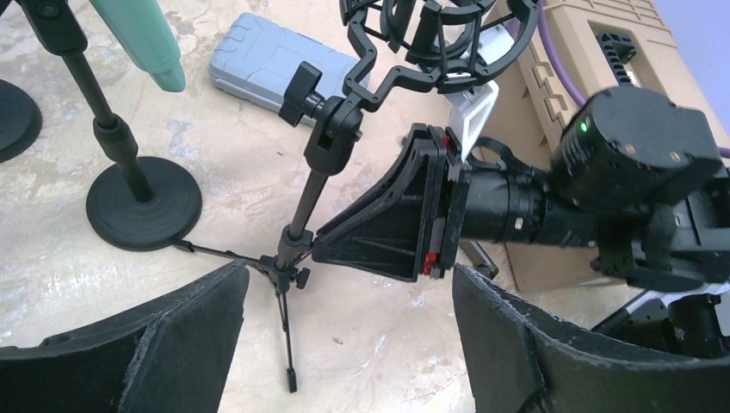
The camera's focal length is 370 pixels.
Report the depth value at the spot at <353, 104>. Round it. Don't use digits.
sixteen centimetres

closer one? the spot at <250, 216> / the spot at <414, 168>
the spot at <414, 168>

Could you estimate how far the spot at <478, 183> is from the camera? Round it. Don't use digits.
twenty-four centimetres

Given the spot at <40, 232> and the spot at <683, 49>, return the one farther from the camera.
the spot at <683, 49>

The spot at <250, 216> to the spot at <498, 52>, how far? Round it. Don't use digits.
thirty-three centimetres

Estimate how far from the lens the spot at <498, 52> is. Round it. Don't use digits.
nineteen centimetres

